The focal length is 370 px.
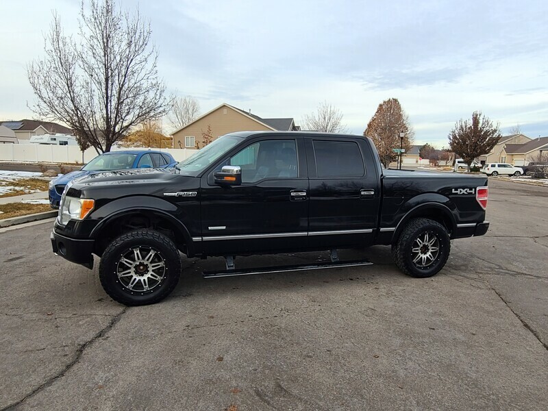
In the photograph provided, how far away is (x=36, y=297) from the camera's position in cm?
436

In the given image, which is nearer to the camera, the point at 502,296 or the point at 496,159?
the point at 502,296

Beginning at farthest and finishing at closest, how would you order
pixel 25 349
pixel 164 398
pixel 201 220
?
pixel 201 220 > pixel 25 349 > pixel 164 398

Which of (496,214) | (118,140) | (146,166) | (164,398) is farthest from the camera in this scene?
(118,140)

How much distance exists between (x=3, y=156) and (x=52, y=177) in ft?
80.7

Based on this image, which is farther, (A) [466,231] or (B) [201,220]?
(A) [466,231]

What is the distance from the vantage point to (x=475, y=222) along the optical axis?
5547mm

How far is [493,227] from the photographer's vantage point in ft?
31.1

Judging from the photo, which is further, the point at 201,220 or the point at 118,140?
the point at 118,140

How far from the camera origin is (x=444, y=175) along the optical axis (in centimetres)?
554

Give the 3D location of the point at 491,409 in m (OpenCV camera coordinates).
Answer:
(1.51, 1.41, 2.56)

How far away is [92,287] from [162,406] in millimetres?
2691

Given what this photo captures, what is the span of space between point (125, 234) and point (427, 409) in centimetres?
331

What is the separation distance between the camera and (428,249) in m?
5.32

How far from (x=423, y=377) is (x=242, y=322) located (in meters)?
1.76

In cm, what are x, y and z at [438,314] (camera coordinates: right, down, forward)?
(181, 120, 408)

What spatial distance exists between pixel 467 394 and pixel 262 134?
133 inches

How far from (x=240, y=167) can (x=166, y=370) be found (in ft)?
7.78

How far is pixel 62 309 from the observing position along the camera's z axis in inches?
160

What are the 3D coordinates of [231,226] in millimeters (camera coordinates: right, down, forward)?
(-514, 251, 4445)

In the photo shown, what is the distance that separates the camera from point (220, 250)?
450 centimetres

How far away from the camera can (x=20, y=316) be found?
3.88m

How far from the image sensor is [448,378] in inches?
115
